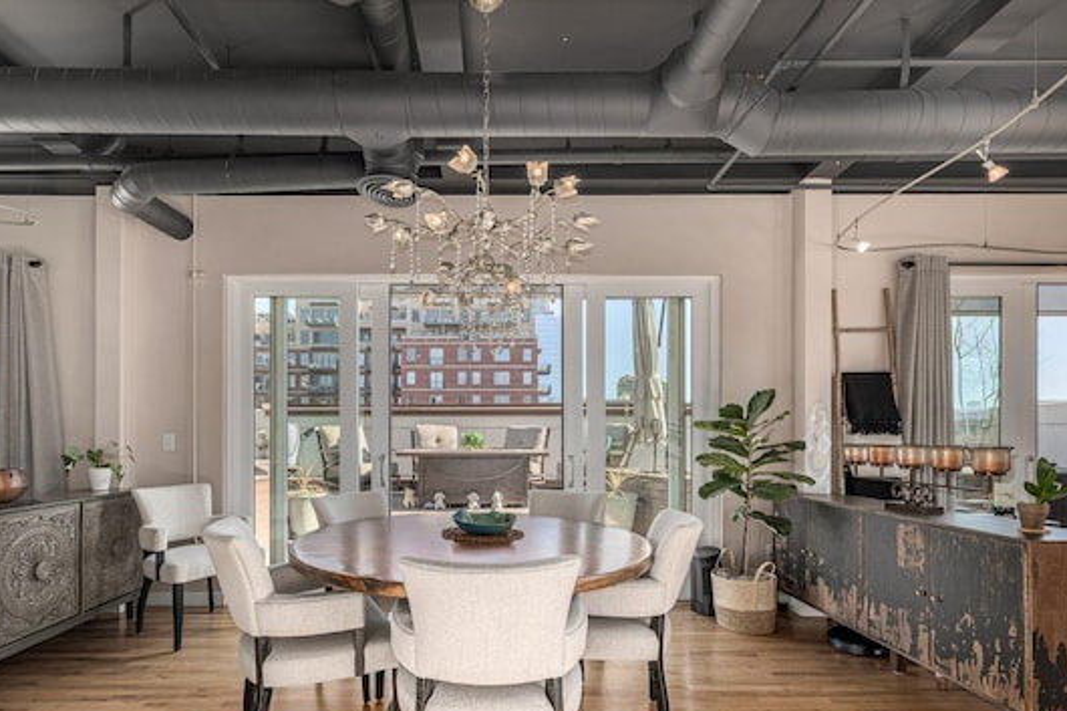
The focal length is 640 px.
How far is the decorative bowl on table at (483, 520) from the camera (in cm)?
280.1
